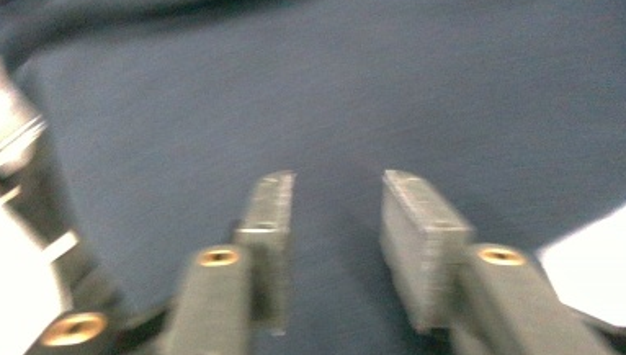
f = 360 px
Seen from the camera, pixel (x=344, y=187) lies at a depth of 0.15 m.
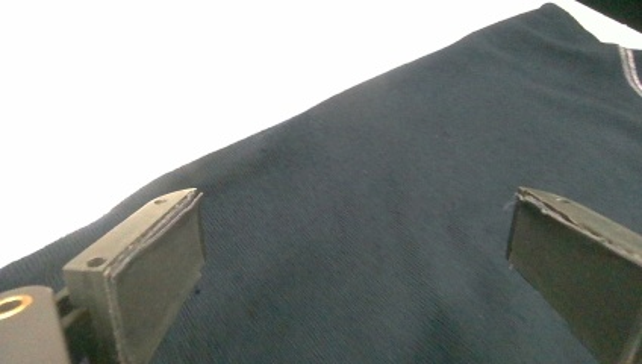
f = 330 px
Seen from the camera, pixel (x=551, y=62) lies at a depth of 0.30 m.
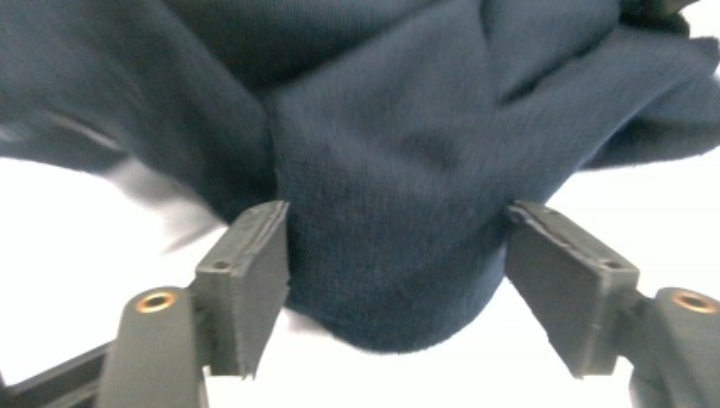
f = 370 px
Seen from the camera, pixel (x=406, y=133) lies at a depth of 0.11 m.
